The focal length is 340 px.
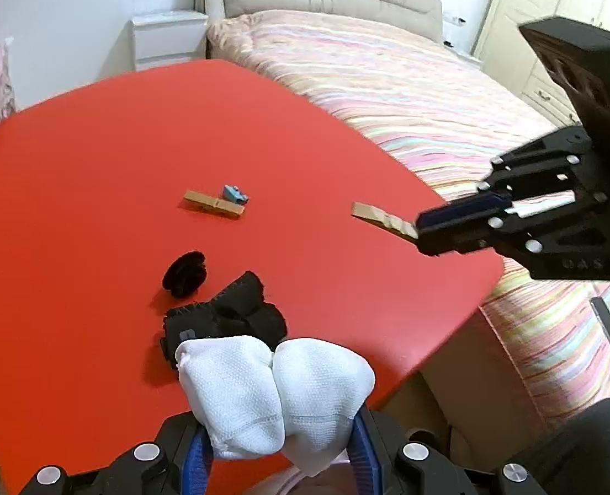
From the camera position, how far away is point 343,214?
34.6 centimetres

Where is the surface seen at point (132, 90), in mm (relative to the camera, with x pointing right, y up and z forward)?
(-305, 305, 521)

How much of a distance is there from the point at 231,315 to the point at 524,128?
1424 millimetres

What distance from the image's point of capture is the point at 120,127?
415mm

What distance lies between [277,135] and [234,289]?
0.292m

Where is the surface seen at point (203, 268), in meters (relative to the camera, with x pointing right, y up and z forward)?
(-0.075, -0.014, 0.245)

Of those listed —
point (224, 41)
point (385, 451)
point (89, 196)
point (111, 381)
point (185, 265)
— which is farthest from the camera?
point (224, 41)

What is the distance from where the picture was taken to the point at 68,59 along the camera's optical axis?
1338mm

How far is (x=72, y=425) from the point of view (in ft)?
0.517

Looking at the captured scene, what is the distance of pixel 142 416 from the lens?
17.6cm

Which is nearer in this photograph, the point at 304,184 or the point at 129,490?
the point at 129,490

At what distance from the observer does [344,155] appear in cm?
43.5

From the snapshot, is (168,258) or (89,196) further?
(89,196)

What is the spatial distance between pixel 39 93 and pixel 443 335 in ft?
7.215

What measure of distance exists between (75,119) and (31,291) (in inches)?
13.89

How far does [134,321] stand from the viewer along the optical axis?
222 mm

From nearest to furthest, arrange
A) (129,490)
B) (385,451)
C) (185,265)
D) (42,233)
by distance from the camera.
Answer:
(129,490)
(385,451)
(185,265)
(42,233)

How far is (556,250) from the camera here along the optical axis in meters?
0.120

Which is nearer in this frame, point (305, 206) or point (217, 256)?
point (217, 256)

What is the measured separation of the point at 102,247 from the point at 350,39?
1509 millimetres

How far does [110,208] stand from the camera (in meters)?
0.299

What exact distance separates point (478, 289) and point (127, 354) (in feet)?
1.055

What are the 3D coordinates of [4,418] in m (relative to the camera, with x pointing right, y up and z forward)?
(-0.209, -0.108, 0.143)
